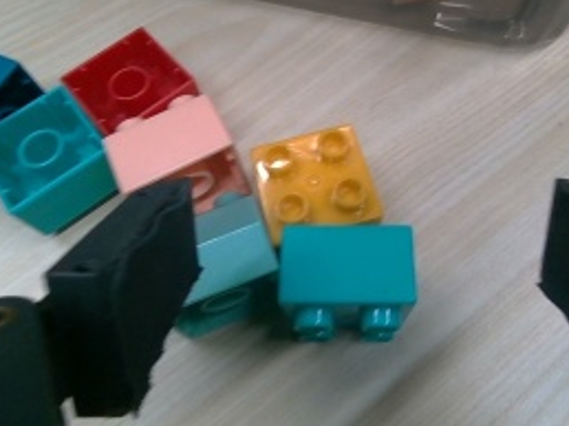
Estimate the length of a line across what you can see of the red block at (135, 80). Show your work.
Actual size ≈ 3.2 cm
Endpoints: (87, 111), (173, 58)
Apparent size = √((173 − 87)² + (111 − 58)²) = 101 px
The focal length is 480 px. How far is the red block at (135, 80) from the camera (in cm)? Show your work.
Distance = focal length × actual size / apparent size = 480 × 3.2 / 101 = 15.2 cm
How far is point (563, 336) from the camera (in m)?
0.134
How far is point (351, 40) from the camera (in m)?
0.184
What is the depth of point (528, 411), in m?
0.126
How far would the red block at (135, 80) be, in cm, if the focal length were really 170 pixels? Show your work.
Distance = focal length × actual size / apparent size = 170 × 3.2 / 101 = 5.4 cm
